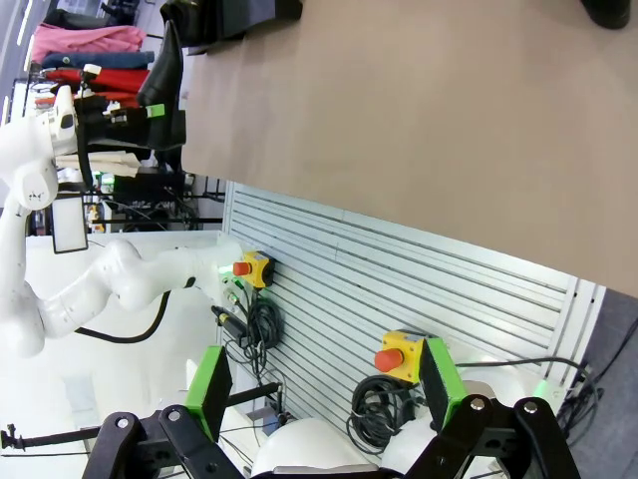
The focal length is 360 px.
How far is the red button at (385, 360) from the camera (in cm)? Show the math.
Actual span ~ 4.8 cm
Opposite edges: (375, 362), (403, 358)
Span in pixels = sqrt((403 - 375)**2 + (362 - 358)**2) = 28 px
Depth = focal length * actual span / span in pixels = 360 * 4.8 / 28 = 61.7 cm
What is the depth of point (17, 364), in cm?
141.8
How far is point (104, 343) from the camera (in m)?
1.79
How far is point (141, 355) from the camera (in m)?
1.97
